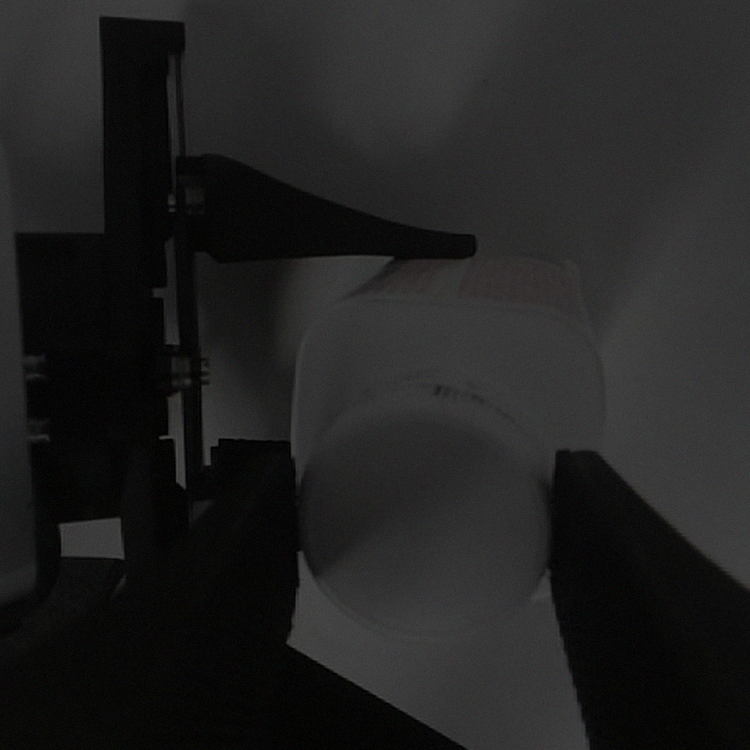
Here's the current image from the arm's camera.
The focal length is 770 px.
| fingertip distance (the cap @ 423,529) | 0.7 centimeters |
